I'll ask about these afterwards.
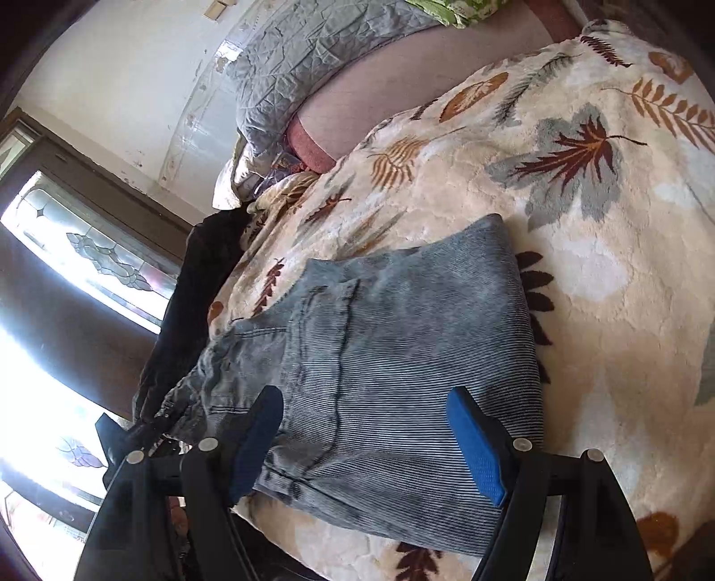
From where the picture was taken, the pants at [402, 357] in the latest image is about 16 cm away.
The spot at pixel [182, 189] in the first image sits 108 cm from the camera.
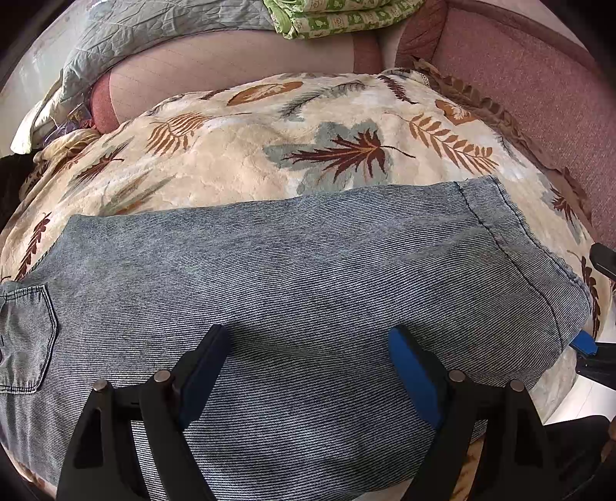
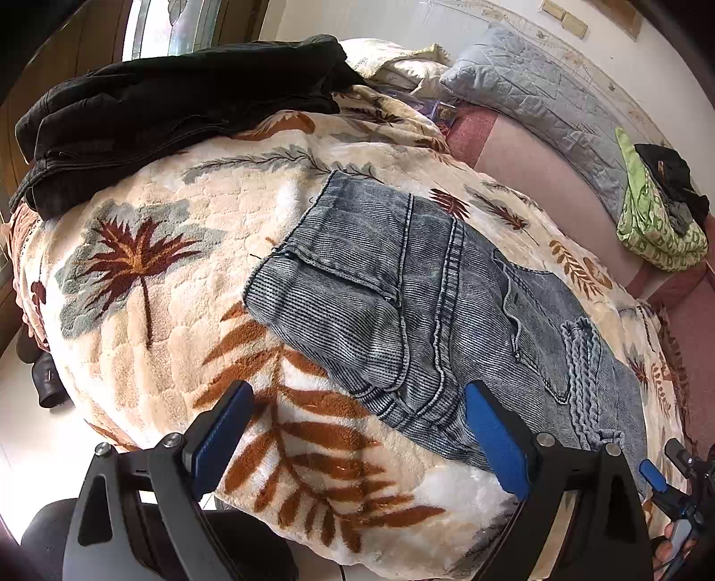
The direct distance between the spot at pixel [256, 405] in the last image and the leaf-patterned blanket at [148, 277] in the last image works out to 10 cm.
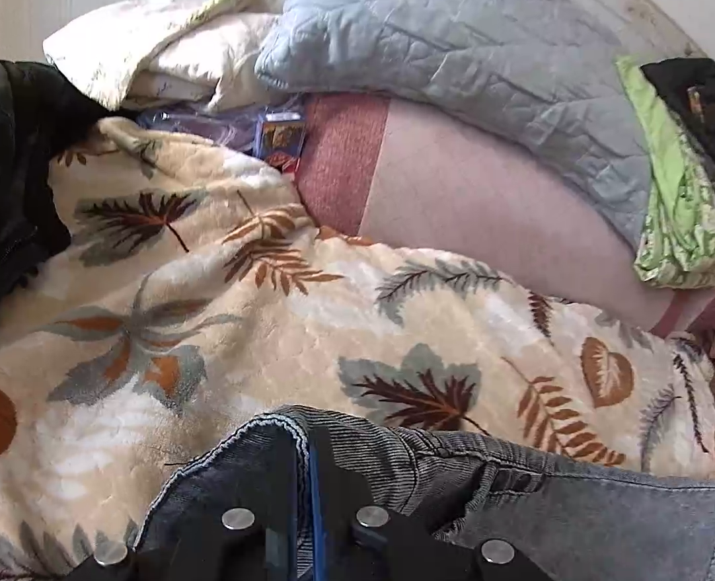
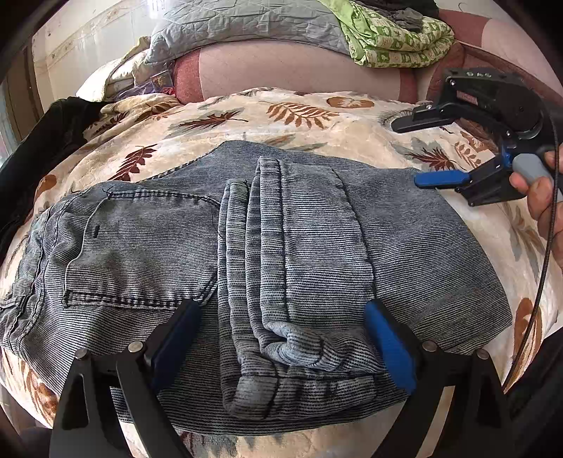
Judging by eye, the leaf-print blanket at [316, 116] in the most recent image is 30 cm from the camera.
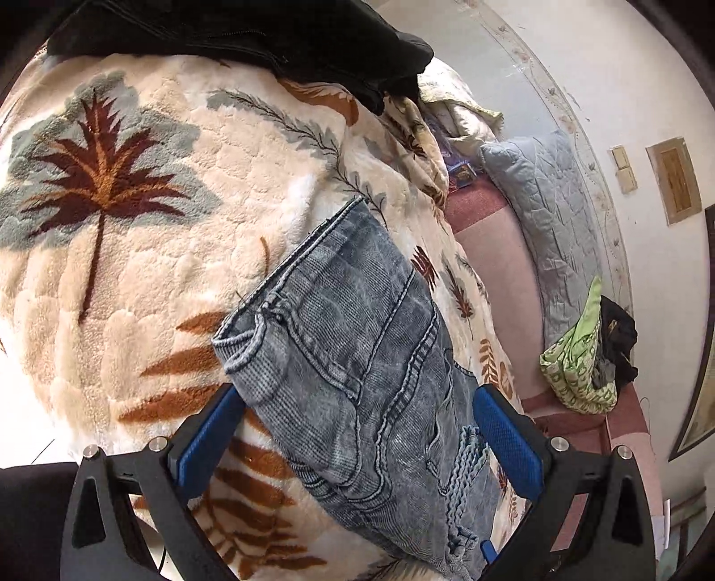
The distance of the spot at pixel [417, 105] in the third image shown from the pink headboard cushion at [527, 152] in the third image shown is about 30 cm.
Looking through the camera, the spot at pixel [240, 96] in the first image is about 53 cm away.
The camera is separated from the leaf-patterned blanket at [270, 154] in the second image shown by 20 cm.
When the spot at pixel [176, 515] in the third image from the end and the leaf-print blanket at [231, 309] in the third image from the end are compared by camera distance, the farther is the leaf-print blanket at [231, 309] in the third image from the end.
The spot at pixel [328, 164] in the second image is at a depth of 20 cm.
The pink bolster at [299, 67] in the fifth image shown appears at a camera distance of 46 cm.
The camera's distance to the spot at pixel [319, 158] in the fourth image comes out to 50 cm.
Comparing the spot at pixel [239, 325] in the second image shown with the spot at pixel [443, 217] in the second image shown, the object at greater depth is the spot at pixel [443, 217] in the second image shown.
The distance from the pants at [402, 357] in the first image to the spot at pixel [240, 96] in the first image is 82 cm.
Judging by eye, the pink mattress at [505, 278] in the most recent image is 66 cm from the camera.
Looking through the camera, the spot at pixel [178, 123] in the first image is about 75 cm away.
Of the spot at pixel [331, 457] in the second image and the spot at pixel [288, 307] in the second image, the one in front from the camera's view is the spot at pixel [331, 457] in the second image.
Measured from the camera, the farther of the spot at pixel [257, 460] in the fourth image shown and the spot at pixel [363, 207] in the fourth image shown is the spot at pixel [363, 207] in the fourth image shown.
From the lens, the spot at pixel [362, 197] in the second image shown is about 16 cm away.
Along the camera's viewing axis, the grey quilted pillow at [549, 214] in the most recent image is 55 cm out.
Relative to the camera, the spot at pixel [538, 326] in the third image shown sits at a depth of 18 cm.
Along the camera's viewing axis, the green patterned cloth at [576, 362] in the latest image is 58 cm out.
